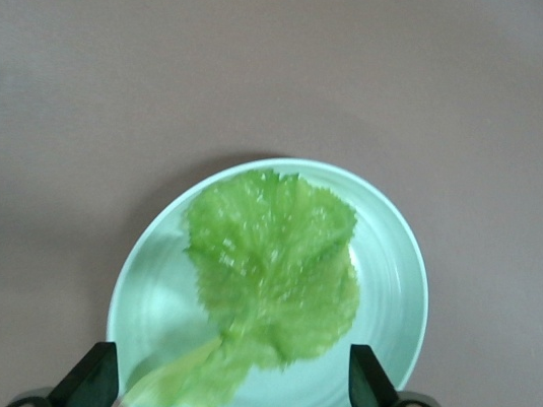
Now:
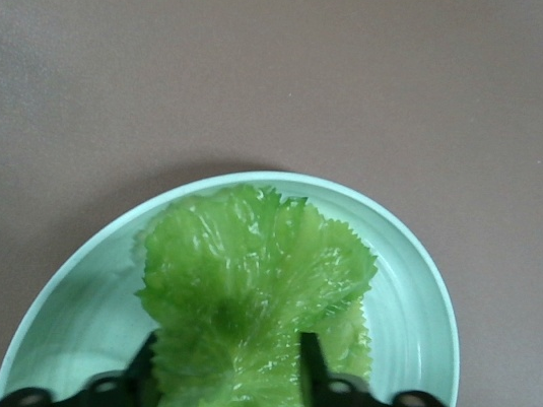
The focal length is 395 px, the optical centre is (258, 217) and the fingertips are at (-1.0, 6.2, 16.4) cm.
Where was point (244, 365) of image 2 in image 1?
[266, 296]
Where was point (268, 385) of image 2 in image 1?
[285, 309]
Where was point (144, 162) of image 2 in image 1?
[180, 162]
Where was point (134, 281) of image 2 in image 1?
[184, 245]
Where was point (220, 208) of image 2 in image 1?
[235, 188]
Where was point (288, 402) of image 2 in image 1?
[301, 321]
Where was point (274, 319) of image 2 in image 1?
[284, 262]
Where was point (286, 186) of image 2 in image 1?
[283, 167]
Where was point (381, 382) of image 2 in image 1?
[373, 304]
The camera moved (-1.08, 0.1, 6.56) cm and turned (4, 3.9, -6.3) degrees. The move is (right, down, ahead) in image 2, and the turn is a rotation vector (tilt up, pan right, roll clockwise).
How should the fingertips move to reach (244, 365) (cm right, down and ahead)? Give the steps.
Same point in image 1: (266, 296)
Lens distortion: small
Corrected for the turn = (266, 296) rotated by (-4, -3.9, 6.3) degrees = (229, 324)
Shift in y = 324 - 365 = -41 px
Pixels from centre = 324 - 217 = 107 px
Depth = (focal length * move down - pixels from centre * move ahead) / shift = (395 * 0.1 - 107 * 6.56) / (-41) = (39.5 - 701.92) / (-41) = -662.42 / (-41) = 16.2 cm
Right of the camera = (x - centre x) * depth / focal length = (244 - 258) * 16.2 / 395 = -0.6 cm
Down from the camera = (y - centre y) * depth / focal length = (365 - 217) * 16.2 / 395 = 6.1 cm
From the fingertips = (right, down, depth) - fingertips = (-0.6, 6.1, 16.2) - (-1.0, 6.2, 16.4) = (0.4, -0.1, -0.2) cm
Would the fingertips close on that exact spot? yes
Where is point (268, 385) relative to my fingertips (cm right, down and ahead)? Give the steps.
Same point in image 1: (285, 309)
Lens distortion: small
Corrected for the turn = (285, 309) rotated by (-4, -3.9, 6.3) degrees = (246, 339)
Shift in y = 339 - 385 = -46 px
Pixels from centre = 339 - 217 = 122 px
Depth = (focal length * move down - pixels from centre * move ahead) / shift = (395 * 0.1 - 122 * 6.56) / (-46) = (39.5 - 800.32) / (-46) = -760.82 / (-46) = 16.5 cm
Right of the camera = (x - centre x) * depth / focal length = (268 - 258) * 16.5 / 395 = 0.4 cm
Down from the camera = (y - centre y) * depth / focal length = (385 - 217) * 16.5 / 395 = 7.0 cm
From the fingertips = (right, down, depth) - fingertips = (0.4, 7.0, 16.5) - (-1.0, 6.2, 16.4) = (1.4, 0.8, 0.1) cm
Would the fingertips close on that exact spot? yes
